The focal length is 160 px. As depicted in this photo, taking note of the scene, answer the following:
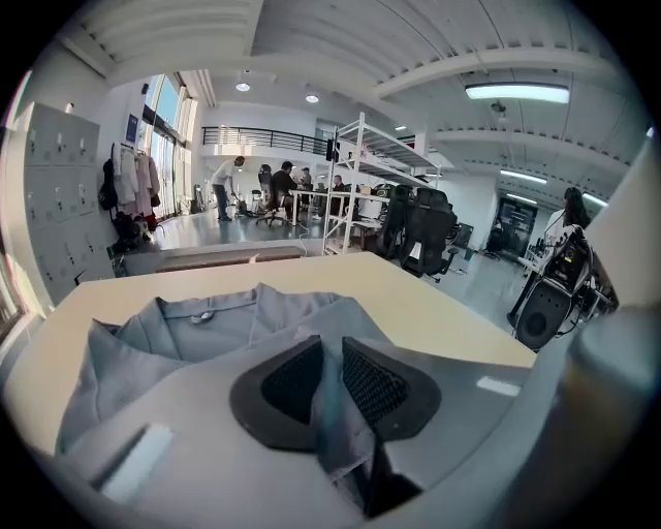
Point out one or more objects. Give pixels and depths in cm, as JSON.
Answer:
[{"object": "shirt", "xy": [197, 321], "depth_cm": 18.2}]

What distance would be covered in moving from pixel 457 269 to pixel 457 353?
3459mm

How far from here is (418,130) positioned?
2.360 m

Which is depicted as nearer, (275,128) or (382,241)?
(382,241)

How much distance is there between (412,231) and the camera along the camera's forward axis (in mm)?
1452

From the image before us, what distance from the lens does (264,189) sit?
275.4 centimetres

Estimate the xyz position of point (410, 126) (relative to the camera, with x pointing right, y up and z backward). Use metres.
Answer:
(1.622, 2.680, -2.276)

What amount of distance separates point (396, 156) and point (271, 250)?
261.1cm

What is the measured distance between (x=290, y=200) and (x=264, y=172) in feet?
2.500

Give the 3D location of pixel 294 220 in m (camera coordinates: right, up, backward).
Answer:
(-0.696, 0.873, -3.157)

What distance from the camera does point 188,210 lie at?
4.048 metres

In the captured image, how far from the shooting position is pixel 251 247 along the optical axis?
6.635ft

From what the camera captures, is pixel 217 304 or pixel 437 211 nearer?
pixel 217 304

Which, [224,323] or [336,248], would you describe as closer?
[224,323]

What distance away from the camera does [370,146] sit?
6.709 feet

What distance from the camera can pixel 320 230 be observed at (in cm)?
304.3

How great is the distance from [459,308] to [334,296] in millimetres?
293

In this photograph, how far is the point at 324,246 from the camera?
2.501m
